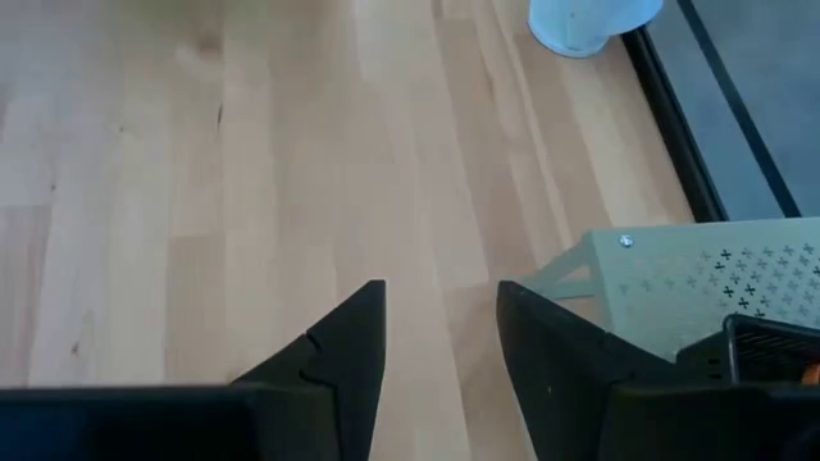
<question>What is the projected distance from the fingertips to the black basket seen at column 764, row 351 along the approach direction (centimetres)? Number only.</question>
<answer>8</answer>
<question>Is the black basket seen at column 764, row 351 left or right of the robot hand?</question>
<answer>right</answer>
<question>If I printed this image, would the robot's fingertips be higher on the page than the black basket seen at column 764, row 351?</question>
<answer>yes</answer>
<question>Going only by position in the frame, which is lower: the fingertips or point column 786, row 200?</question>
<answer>the fingertips</answer>
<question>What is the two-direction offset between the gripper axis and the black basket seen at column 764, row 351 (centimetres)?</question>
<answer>right 17; down 7</answer>
